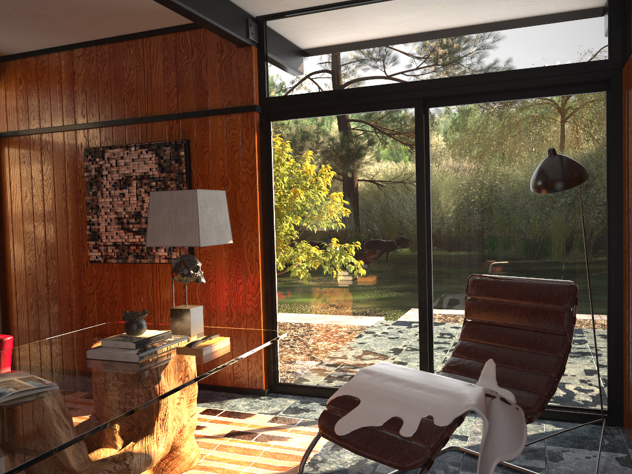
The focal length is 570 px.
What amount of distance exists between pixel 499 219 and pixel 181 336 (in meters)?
1.97

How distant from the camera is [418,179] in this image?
3545 millimetres

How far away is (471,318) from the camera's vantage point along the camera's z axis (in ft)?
9.91

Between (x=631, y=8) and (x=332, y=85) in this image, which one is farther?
(x=332, y=85)

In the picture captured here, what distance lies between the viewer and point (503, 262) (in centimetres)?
344

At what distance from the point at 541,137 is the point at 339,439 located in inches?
84.1

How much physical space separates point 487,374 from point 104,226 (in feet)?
9.61

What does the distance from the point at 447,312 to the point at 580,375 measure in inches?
32.4

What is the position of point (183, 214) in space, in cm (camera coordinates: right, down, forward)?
(-64, -11, 275)

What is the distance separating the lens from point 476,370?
281 centimetres

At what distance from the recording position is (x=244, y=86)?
3.86 m

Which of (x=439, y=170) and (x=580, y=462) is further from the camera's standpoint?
(x=439, y=170)

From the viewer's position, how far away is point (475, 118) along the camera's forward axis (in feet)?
11.3

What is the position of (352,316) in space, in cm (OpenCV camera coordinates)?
(24, 52, 375)

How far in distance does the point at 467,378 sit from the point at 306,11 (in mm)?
2493

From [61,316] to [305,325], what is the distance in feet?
6.80

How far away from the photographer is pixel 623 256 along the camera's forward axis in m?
3.14

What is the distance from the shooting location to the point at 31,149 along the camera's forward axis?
4570 millimetres

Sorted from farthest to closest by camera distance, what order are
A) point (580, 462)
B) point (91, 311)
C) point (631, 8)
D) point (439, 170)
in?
point (91, 311) > point (439, 170) > point (631, 8) > point (580, 462)

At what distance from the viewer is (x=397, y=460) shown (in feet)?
6.54

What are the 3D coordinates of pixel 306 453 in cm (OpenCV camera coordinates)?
(-4, 88, 231)

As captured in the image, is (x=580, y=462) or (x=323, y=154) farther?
(x=323, y=154)

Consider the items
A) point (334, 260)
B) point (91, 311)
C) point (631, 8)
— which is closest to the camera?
point (631, 8)
